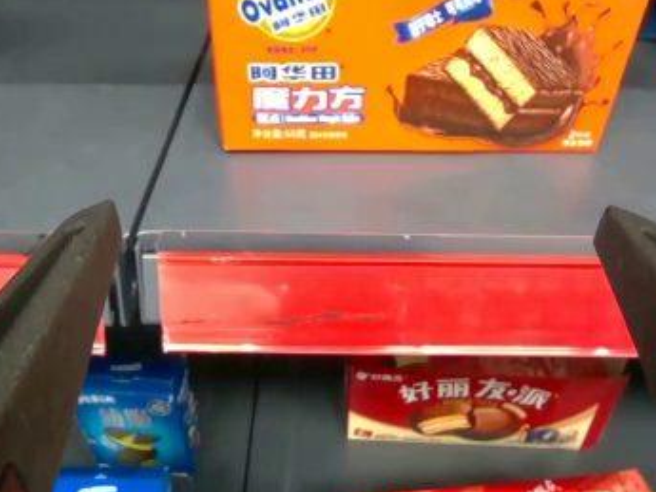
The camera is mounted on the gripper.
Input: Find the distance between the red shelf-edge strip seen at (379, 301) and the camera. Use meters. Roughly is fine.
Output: 0.24 meters
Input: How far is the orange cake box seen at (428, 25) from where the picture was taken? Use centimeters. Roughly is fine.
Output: 24 centimeters
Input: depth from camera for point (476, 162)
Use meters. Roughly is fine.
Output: 0.28 meters
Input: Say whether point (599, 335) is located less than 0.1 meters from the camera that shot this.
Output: no
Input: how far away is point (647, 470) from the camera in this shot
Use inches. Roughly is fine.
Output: 22 inches
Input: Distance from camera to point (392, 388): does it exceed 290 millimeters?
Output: yes
